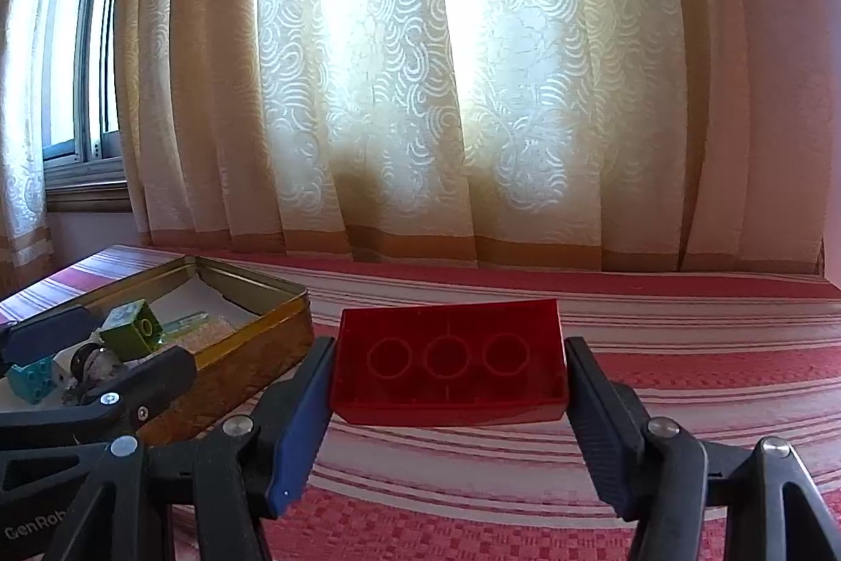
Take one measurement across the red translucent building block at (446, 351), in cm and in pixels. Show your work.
Real size ≈ 3.3 cm
Edges: (445, 305), (450, 427)
Size in the image = √((450 - 445)² + (427 - 305)²) = 122 px
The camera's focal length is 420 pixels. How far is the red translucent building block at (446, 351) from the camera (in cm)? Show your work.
Depth = focal length · real size / size in the image = 420 · 3.3 / 122 = 11.4 cm
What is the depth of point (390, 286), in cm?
45.4
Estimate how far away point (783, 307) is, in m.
0.355
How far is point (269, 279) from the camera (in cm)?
33.8
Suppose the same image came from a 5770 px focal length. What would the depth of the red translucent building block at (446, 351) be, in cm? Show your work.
Depth = focal length · real size / size in the image = 5770 · 3.3 / 122 = 156.1 cm
